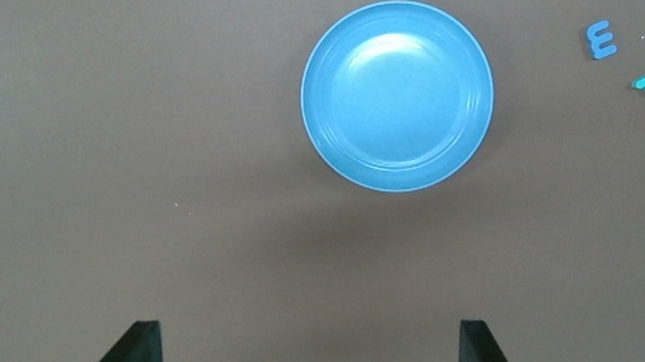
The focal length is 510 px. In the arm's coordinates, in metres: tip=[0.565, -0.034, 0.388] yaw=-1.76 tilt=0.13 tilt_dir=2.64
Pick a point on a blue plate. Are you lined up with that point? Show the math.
Blue plate: pixel (396, 80)
Where the gripper would land: (348, 123)
Error right in the image ≈ 0.051 m
Error up in the image ≈ 0.045 m
Image right, in the arm's axes = (cos(yaw), sin(yaw)) = (cos(-1.76), sin(-1.76)) = (-0.188, -0.982)
Image up, in the arm's axes = (-sin(yaw), cos(yaw)) = (0.982, -0.188)
Move = error right × image right + error up × image up = 0.051 × (-0.188, -0.982) + 0.045 × (0.982, -0.188) = (0.035, -0.059) m
Goal = tip + move = (0.565, -0.034) + (0.035, -0.059) = (0.600, -0.093) m
Distance to move = √(0.035² + (-0.059)²) = 0.069 m
Lined up (within 0.02 m)? 0.069 ≥ 0.02, so no
